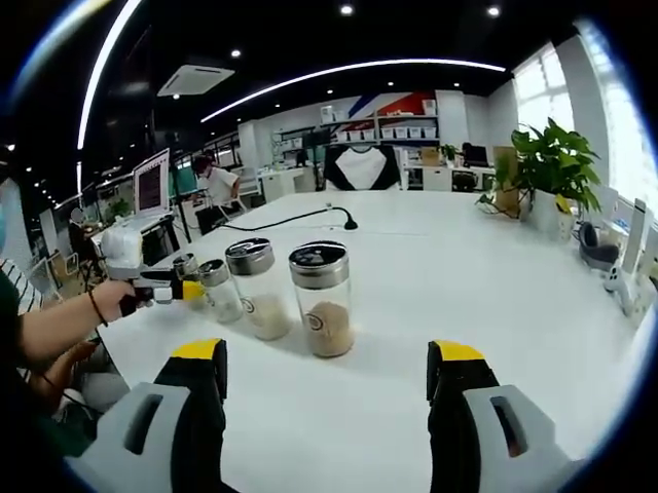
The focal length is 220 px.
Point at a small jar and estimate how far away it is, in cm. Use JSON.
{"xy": [319, 262], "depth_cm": 17.8}
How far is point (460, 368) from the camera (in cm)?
7.3
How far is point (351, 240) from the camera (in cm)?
51.2
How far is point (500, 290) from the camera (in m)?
0.263
